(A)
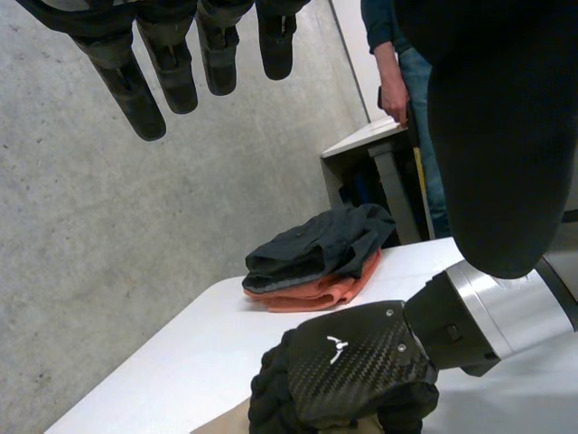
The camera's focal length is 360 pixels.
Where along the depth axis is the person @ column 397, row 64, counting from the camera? roughly 1041 millimeters
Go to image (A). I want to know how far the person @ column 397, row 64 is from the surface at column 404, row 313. roughly 977 millimeters
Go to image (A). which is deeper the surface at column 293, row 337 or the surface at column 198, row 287 the surface at column 198, row 287
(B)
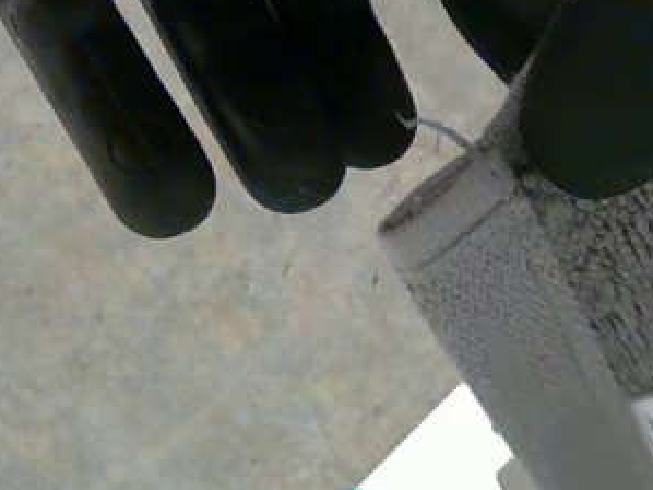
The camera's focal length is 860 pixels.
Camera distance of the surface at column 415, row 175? roughly 635 millimeters
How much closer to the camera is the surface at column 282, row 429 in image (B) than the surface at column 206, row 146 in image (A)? 408 millimeters
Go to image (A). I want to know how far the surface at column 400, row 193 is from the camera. roughly 1678 millimeters
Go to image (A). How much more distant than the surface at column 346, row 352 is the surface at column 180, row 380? roughly 301 millimeters
